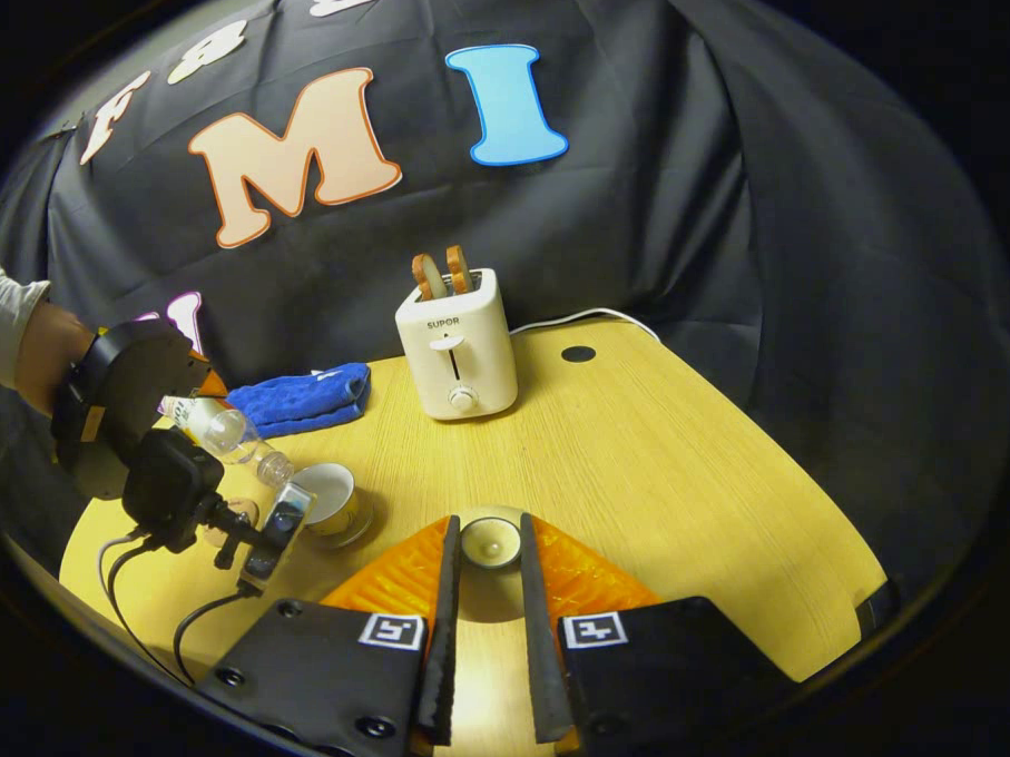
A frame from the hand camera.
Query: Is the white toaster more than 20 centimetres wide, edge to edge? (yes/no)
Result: no
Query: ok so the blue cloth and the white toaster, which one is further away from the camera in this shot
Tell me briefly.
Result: Looks like the blue cloth.
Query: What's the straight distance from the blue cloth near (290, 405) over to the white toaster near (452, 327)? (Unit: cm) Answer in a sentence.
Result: I get 34 centimetres.
